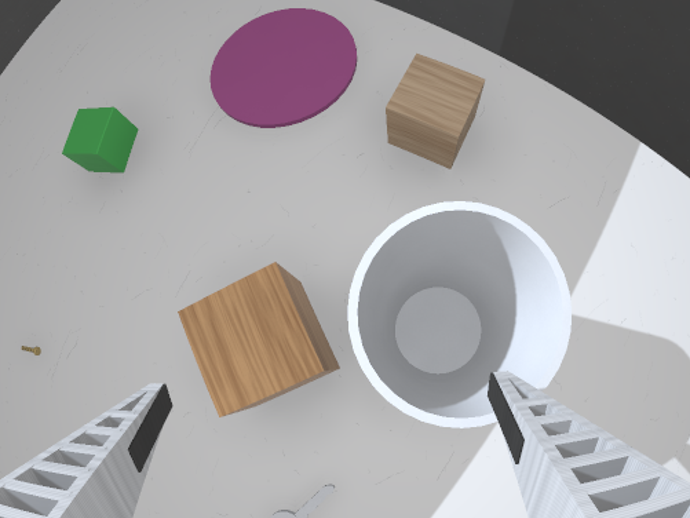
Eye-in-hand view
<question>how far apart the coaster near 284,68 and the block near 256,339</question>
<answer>Approx. 172mm.</answer>
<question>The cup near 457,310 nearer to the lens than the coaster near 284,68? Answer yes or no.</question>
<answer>Yes.</answer>
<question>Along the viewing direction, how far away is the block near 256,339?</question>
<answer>Approx. 177mm.</answer>
